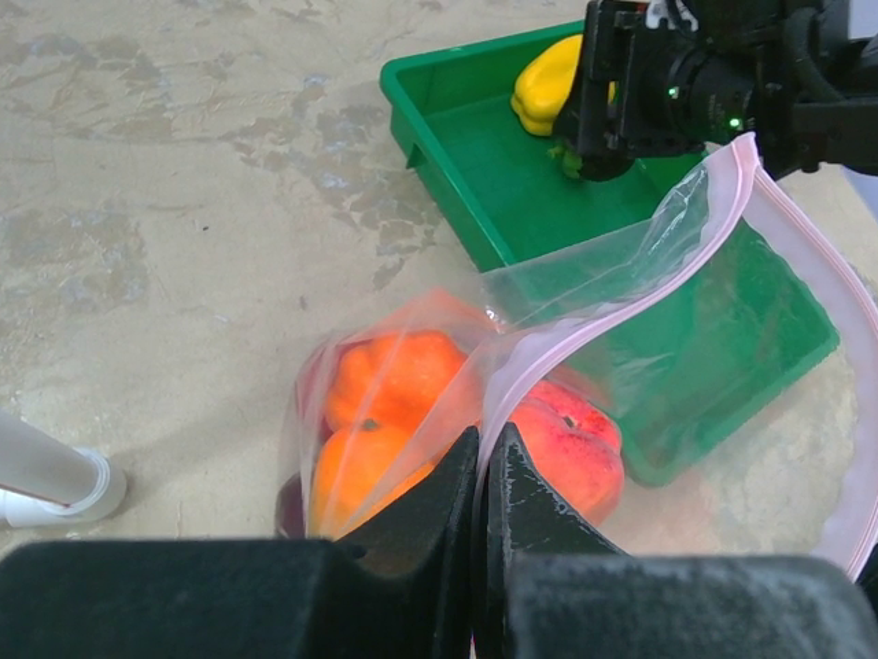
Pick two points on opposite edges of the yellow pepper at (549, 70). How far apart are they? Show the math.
Real size ≈ 8.3 cm
Opposite edges: (524, 127), (564, 38)
Size in pixels = √((564 - 524)² + (127 - 38)²) = 98 px
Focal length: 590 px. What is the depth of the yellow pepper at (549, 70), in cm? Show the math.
Distance = focal length × real size / size in pixels = 590 × 8.3 / 98 = 50.0 cm
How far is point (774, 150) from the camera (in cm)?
32.4
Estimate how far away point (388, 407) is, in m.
0.279
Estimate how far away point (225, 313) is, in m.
0.394
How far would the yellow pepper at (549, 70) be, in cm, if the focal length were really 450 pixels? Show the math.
Distance = focal length × real size / size in pixels = 450 × 8.3 / 98 = 38.1 cm
